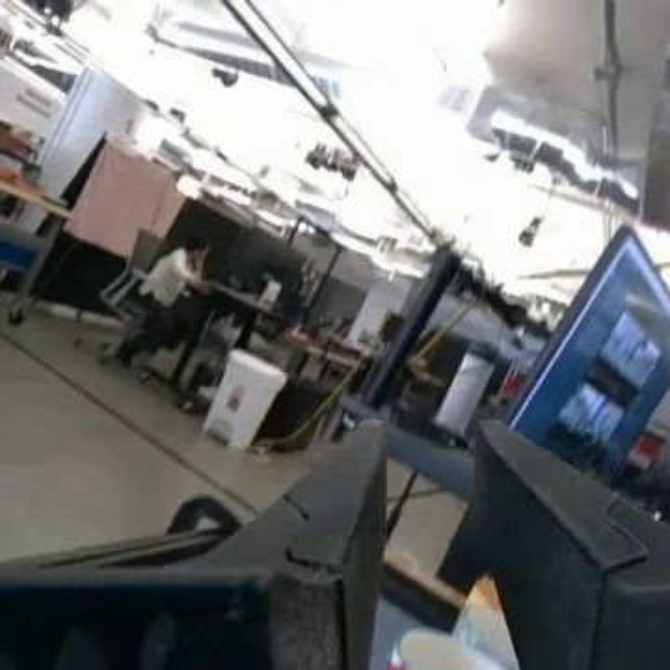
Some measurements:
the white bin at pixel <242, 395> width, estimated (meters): 0.33
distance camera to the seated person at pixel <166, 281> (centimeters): 387
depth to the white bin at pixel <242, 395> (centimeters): 357
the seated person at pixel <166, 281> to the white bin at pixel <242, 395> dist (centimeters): 95
